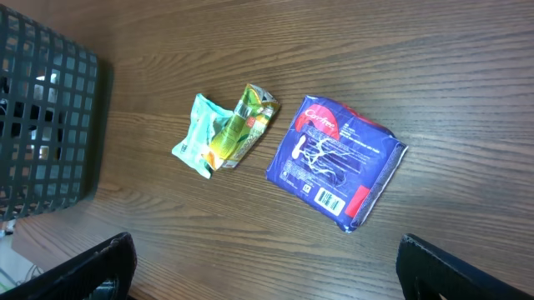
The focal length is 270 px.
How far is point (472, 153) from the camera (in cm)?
29.7
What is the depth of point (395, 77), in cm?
34.1
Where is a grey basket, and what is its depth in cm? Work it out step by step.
Pixel: (56, 76)
Endpoints: (55, 32), (55, 209)
Size in the image = 209 - 32 = 177 px
True size ~ 34.4 cm
Depth = focal length * true size / size in the image = 270 * 34.4 / 177 = 52.5 cm
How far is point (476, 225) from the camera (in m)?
0.290
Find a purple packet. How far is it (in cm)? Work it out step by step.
Pixel: (340, 152)
Endpoints: (287, 133), (382, 190)
Size in the image = sqrt((382 - 287)**2 + (190 - 133)**2) = 111 px
True size ~ 12.9 cm
Depth = focal length * true size / size in the image = 270 * 12.9 / 111 = 31.4 cm
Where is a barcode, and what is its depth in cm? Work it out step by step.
Pixel: (327, 199)
Endpoints: (317, 193), (342, 209)
Size in the image = sqrt((342 - 317)**2 + (209 - 193)**2) = 30 px
True size ~ 3.2 cm
Depth = focal length * true size / size in the image = 270 * 3.2 / 30 = 28.8 cm
